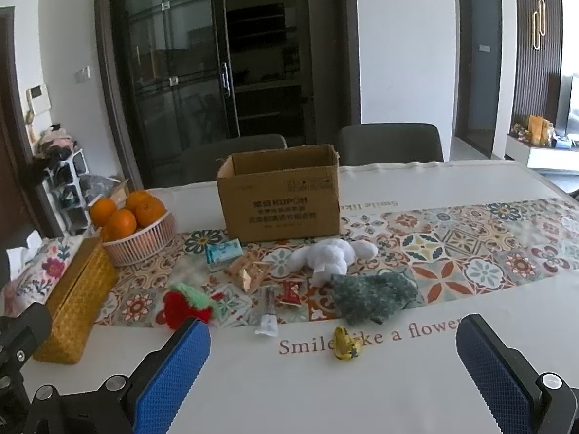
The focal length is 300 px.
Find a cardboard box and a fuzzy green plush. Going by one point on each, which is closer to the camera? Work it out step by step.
Cardboard box: pixel (278, 193), depth ≈ 55.6 cm
Fuzzy green plush: pixel (361, 299), depth ≈ 43.1 cm
Depths: 43.1 < 55.6
Closer: fuzzy green plush
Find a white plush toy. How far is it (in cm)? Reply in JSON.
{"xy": [329, 257], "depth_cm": 47.4}
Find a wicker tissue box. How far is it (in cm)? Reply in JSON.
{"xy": [78, 297], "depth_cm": 38.5}
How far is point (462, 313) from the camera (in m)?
0.43
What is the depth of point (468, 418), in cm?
28.8
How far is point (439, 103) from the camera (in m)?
1.64
